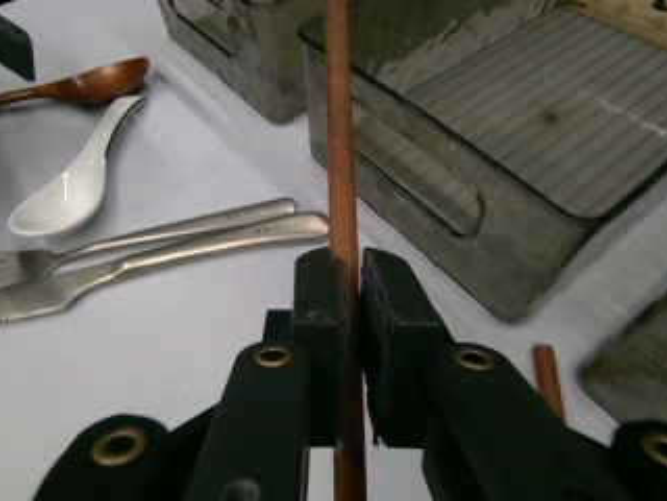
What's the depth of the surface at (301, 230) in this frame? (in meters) approx. 0.23m
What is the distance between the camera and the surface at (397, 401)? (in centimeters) approx. 8cm
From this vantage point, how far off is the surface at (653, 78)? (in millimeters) approx. 301mm
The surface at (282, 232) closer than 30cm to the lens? yes
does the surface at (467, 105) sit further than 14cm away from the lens yes
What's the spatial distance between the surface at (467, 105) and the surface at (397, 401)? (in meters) approx. 0.25m
